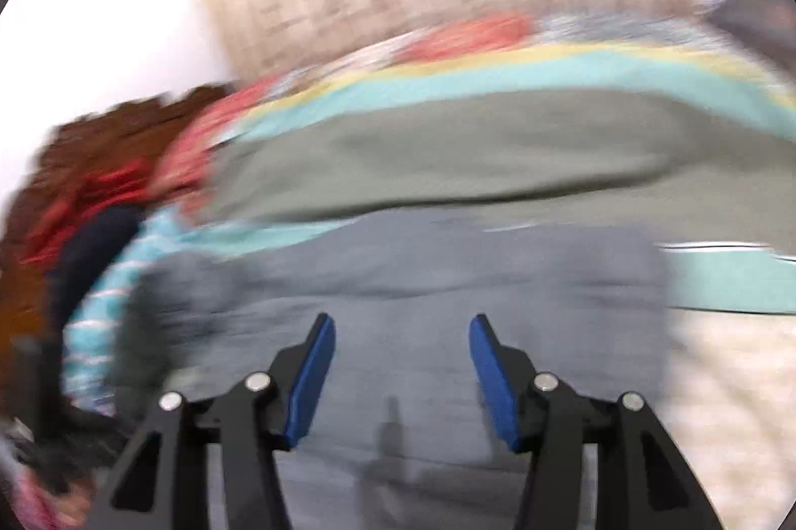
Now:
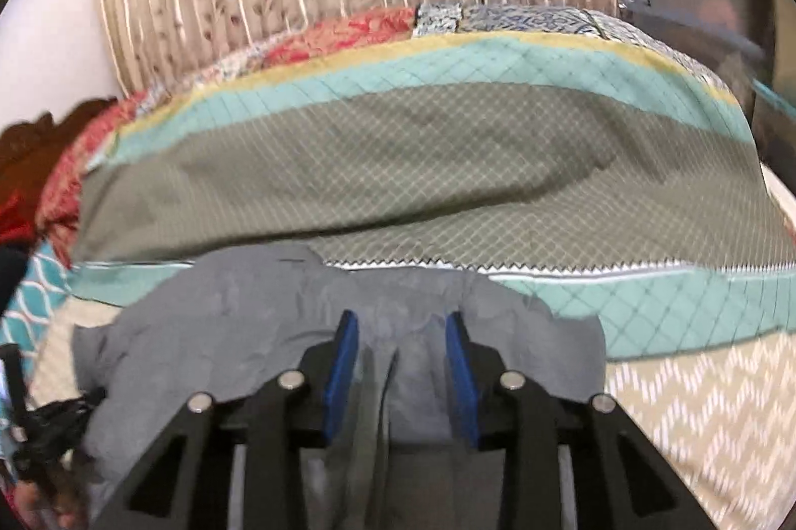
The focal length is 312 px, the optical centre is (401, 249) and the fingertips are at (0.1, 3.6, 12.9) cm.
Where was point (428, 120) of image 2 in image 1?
[547, 117]
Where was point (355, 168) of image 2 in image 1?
[488, 151]
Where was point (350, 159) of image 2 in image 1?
[484, 145]
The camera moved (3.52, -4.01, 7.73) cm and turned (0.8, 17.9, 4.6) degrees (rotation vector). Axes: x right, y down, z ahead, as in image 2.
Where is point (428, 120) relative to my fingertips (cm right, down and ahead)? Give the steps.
Same point in image 1: (547, 117)
Lens distortion: too large to triangulate
Estimated depth ≈ 31.9 cm
Right of the camera ≈ 2.9 cm
Down from the camera ≈ -14.0 cm
From the fingertips = (right, down, depth) − fingertips = (2.9, -14.0, 31.9) − (0.1, 3.6, 12.9) = (2.8, -17.6, 19.0) cm
Is that point where the fingertips would close? no
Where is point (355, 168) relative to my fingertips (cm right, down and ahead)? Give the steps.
Same point in image 1: (488, 151)
Lens distortion: too large to triangulate
Estimated depth ≈ 33.8 cm
Right of the camera ≈ -5.1 cm
Down from the camera ≈ -9.1 cm
From the fingertips = (right, down, depth) − fingertips = (-5.1, -9.1, 33.8) − (0.1, 3.6, 12.9) = (-5.2, -12.7, 20.9) cm
Is that point where the fingertips would close? no
